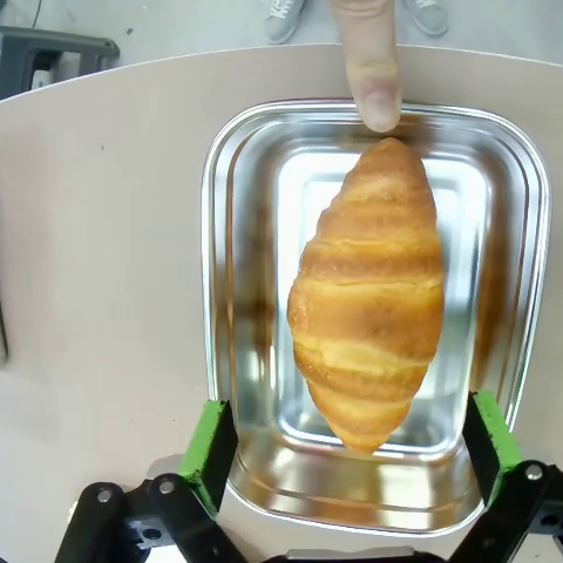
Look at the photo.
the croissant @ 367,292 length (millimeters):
130
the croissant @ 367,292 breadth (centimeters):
6.3
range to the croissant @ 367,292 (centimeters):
16.4
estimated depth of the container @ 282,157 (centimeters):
19.3
